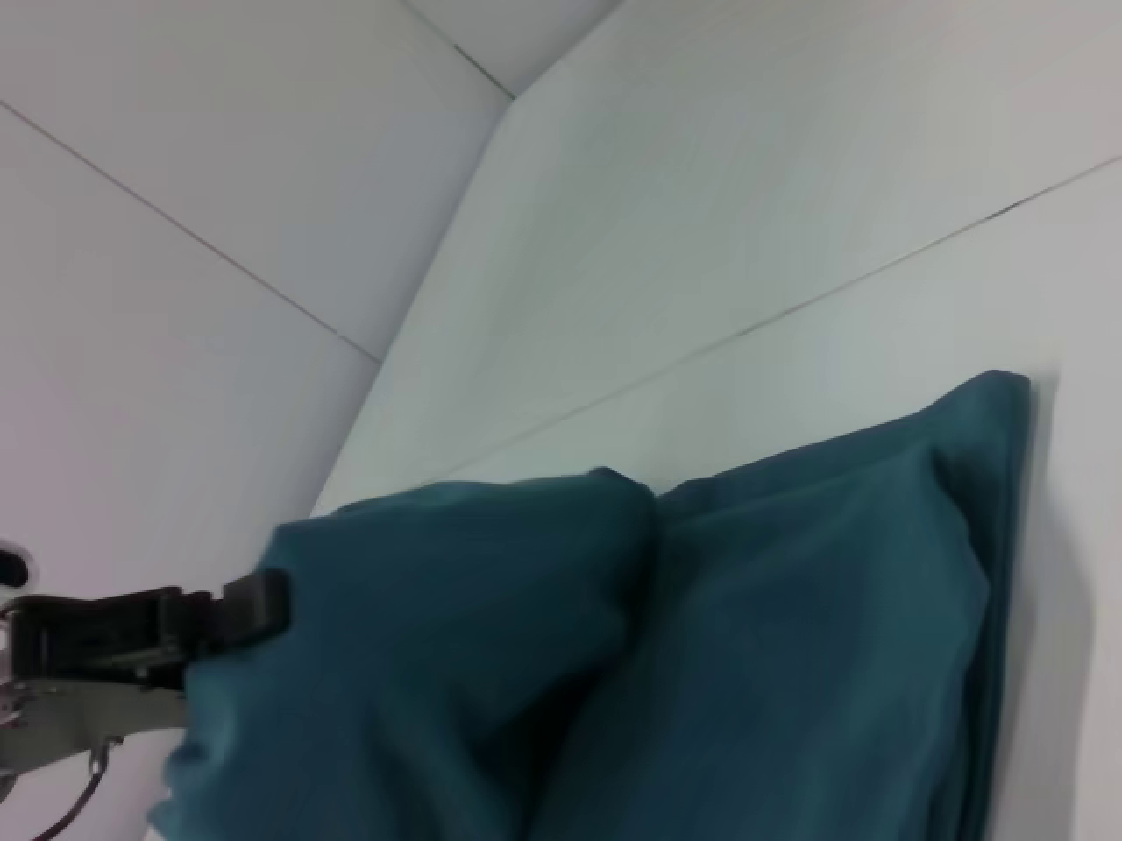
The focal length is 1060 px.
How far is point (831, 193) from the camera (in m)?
0.534
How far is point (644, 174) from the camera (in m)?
0.768
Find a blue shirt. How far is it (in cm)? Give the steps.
Pixel: (823, 594)
Opposite edges: (291, 606), (1008, 606)
Apparent span = 1008 - 291 = 717 px
Actual span: about 23.4 cm
Depth = focal length * actual span / apparent span = 1060 * 23.4 / 717 = 34.6 cm
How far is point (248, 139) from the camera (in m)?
1.022
